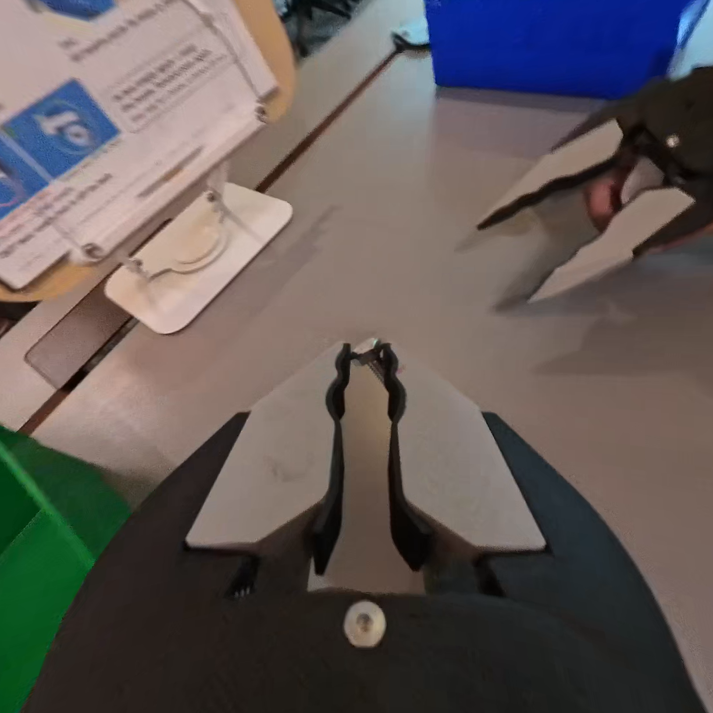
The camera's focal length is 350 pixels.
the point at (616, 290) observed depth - 30.3 cm
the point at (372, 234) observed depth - 41.3 cm
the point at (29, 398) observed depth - 40.8 cm
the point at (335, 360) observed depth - 11.9 cm
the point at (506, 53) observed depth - 45.6 cm
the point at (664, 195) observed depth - 21.4 cm
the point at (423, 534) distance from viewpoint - 6.7 cm
